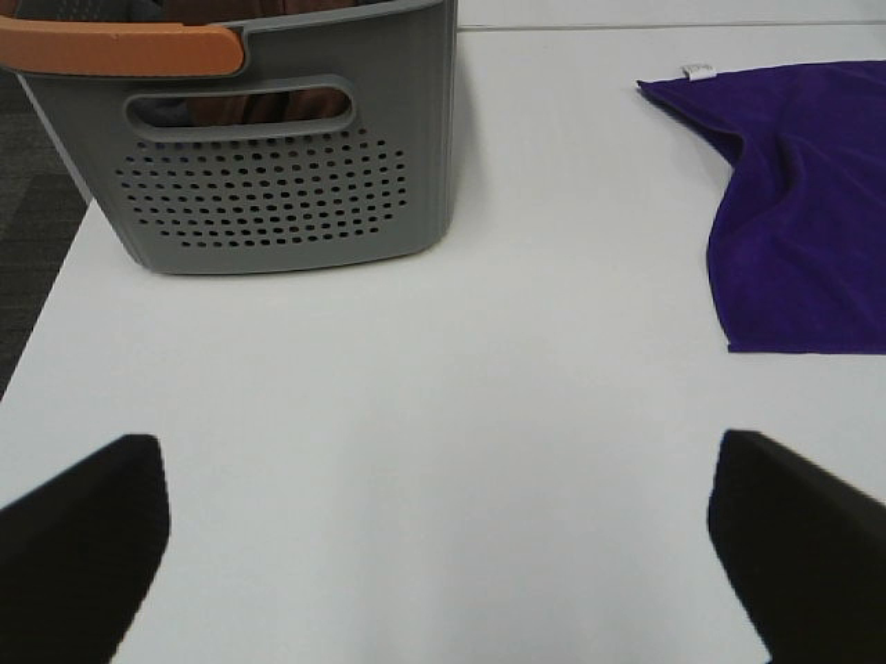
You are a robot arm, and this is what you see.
- How far left/right must the TCP travel to sit in line with the orange handle?
- left by 0.191 m
- How much more forward travel do the fingers need to be level with the orange handle?
- 0.256 m
- In the wrist-mounted camera's frame, is an up or a down shift needed to point at the orange handle?
- up
